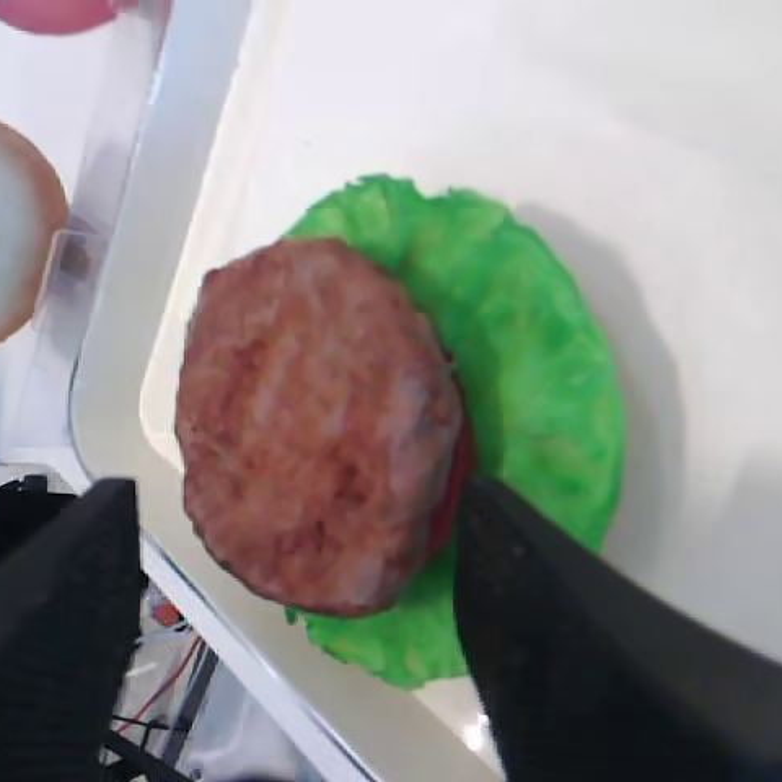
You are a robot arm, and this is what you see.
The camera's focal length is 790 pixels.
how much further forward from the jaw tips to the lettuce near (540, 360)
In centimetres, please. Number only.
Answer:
5.1
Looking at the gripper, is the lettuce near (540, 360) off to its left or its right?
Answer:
right
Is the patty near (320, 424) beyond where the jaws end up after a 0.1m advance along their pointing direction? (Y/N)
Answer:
N.
